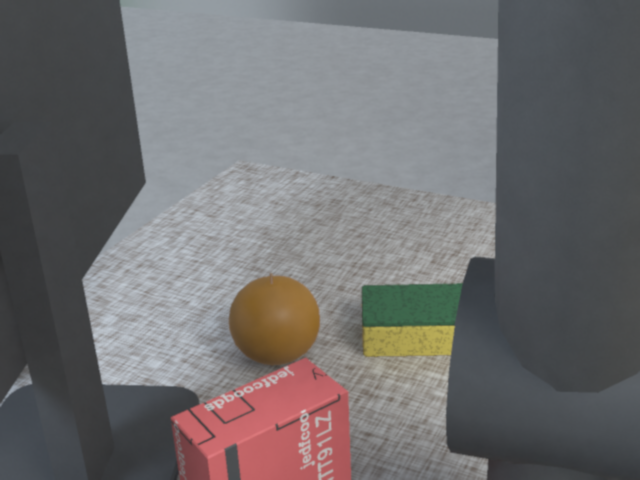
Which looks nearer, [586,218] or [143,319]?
[586,218]

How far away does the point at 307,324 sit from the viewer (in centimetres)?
76.4

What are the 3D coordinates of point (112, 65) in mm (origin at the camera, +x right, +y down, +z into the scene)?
(-178, -150, 755)

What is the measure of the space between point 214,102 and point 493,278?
12.083 feet

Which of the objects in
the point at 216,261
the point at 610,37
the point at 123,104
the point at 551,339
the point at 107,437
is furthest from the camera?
the point at 216,261

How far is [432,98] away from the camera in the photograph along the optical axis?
3953 mm

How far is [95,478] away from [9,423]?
0.12m

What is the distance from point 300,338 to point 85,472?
216mm

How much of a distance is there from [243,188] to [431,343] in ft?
1.43

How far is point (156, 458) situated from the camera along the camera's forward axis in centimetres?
67.6

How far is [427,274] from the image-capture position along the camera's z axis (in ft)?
3.04

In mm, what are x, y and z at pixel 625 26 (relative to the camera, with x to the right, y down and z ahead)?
(96, -67, 276)

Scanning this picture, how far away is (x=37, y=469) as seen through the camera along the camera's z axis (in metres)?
0.67

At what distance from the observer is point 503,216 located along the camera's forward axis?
37.3 centimetres

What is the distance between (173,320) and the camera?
0.87m

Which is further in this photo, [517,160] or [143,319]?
[143,319]

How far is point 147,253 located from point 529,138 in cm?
72.4

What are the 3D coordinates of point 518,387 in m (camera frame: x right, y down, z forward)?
(0.095, 0.071, 0.421)

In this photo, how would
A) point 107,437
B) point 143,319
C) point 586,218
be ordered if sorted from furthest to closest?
point 143,319
point 107,437
point 586,218

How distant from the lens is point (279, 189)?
1.14m

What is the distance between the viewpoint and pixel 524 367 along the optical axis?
42.0 cm

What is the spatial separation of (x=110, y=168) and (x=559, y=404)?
1.530 feet

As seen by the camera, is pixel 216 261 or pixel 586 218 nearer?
pixel 586 218
